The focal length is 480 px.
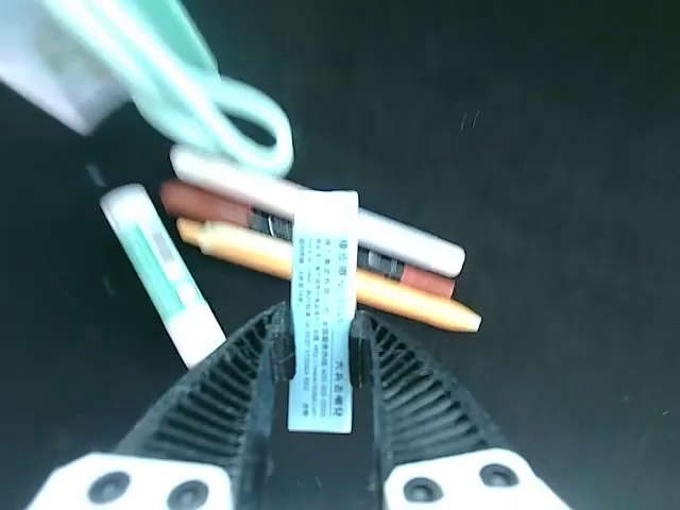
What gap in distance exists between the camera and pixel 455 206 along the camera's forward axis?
0.831 feet

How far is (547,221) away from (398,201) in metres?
0.08

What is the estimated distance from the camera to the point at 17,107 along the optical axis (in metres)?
0.25

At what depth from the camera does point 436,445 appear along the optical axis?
0.09m

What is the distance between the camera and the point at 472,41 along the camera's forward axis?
0.27 metres

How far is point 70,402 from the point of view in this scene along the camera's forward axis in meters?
0.23

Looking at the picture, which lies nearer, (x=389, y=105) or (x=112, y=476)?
(x=112, y=476)

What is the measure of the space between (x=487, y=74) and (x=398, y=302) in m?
0.14

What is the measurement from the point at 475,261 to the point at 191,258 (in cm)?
14.5

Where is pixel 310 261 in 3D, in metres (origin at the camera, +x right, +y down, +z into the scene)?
(-0.008, 0.004, 0.135)

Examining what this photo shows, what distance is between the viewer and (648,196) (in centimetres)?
25.8

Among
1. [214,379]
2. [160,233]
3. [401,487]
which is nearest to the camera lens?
[401,487]

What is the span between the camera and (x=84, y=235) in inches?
9.58

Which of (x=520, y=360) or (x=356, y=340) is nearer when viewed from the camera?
(x=356, y=340)

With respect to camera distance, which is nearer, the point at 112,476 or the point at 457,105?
the point at 112,476

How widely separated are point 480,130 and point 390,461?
0.703ft

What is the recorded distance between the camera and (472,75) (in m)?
0.27

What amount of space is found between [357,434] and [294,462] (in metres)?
0.03

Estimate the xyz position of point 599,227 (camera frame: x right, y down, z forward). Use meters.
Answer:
(0.138, -0.010, 0.255)

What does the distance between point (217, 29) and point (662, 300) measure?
0.28 metres

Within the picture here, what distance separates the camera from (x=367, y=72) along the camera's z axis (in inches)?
10.35

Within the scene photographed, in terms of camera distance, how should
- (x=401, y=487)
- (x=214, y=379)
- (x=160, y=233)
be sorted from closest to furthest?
(x=401, y=487)
(x=214, y=379)
(x=160, y=233)

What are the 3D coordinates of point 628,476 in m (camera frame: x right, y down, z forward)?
(0.144, 0.114, 0.238)
